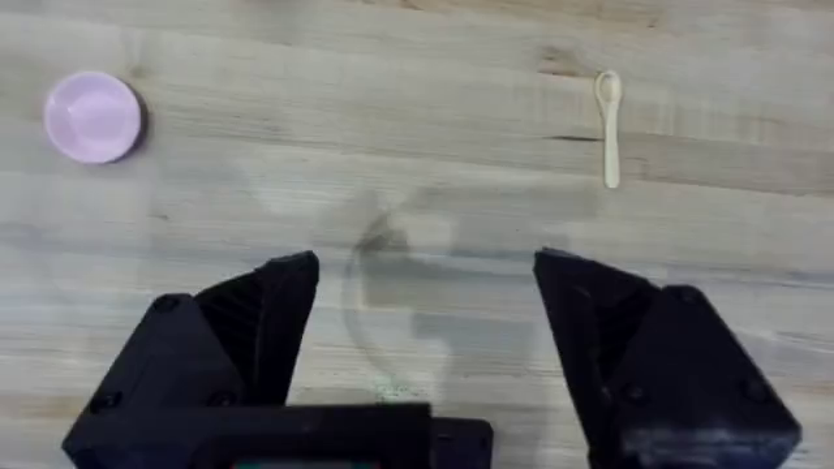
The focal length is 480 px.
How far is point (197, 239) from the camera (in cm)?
43.1
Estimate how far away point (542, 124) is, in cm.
45.1
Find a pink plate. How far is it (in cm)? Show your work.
Position in the image: (90, 117)
Endpoints: (95, 72), (95, 163)
Apparent size = 163 - 72 = 91 px
Actual size ~ 7.9 cm
Depth = focal length * actual size / apparent size = 480 * 7.9 / 91 = 41.7 cm
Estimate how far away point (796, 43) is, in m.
0.467
